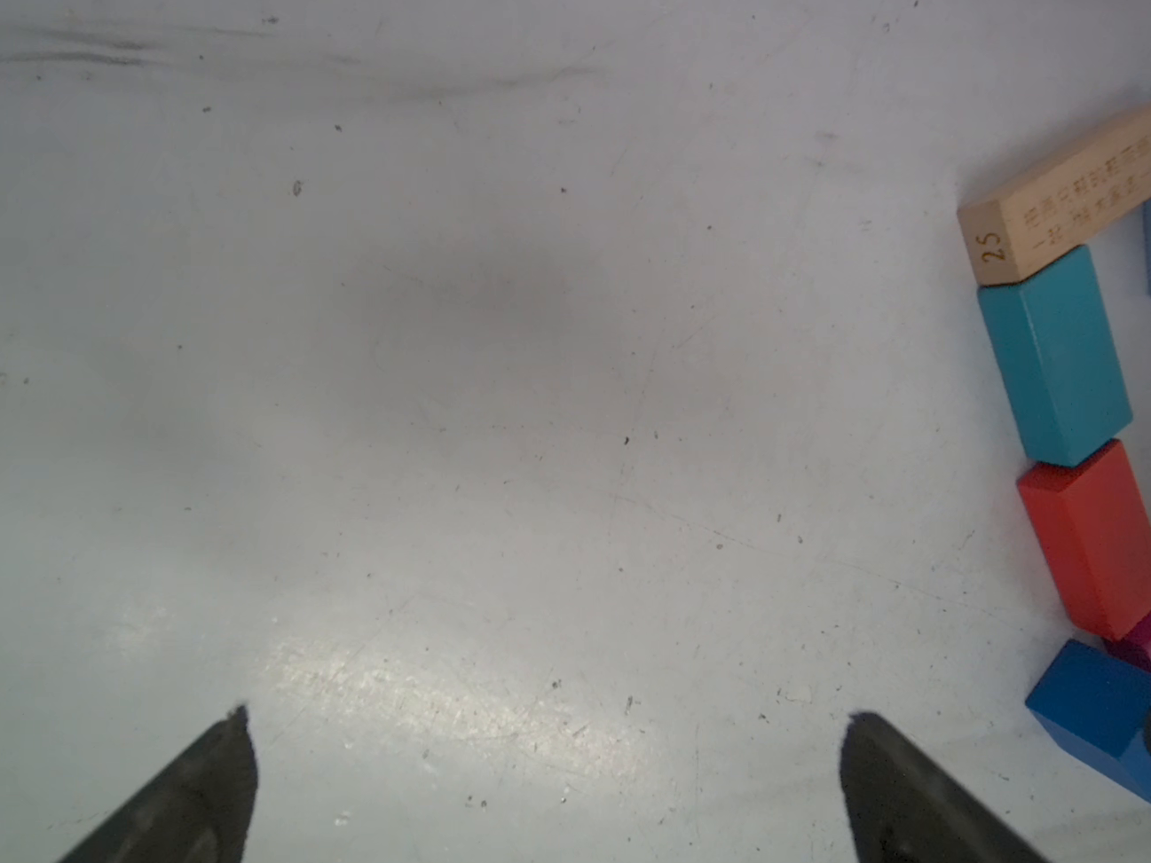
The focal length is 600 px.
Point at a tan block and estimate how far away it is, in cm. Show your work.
Location: (1072, 191)
Opposite edges: (1055, 155), (1099, 230)
Size in pixels = √((1099 − 1055)² + (230 − 155)²) = 87 px
Actual size ≈ 2.7 cm
Distance = focal length × actual size ÷ size in pixels = 600 × 2.7 ÷ 87 = 18.6 cm
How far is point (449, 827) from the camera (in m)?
0.17
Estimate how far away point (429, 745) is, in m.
0.16
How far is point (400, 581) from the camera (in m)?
0.15
